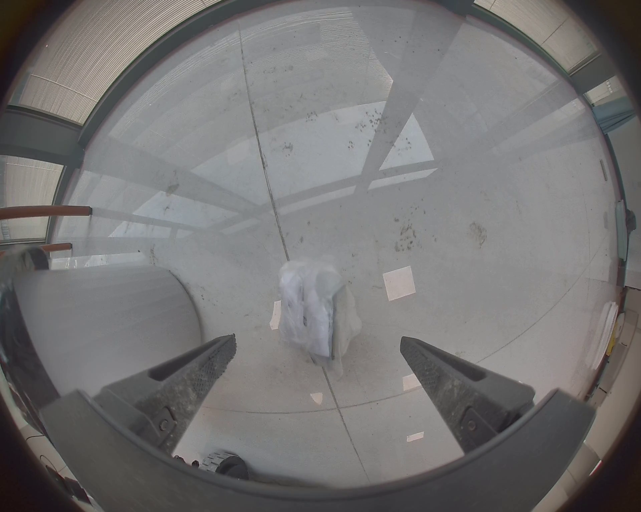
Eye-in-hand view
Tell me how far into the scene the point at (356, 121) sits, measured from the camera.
18.1 centimeters.
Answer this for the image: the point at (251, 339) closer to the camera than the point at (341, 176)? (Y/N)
N.
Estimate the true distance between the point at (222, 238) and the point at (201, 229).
4.0 centimeters.
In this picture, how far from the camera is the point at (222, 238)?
21.3 centimeters.
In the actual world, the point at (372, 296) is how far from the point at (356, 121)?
21.7 centimeters.
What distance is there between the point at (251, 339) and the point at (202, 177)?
24.3 centimeters.
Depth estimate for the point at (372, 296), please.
19.9 centimeters.
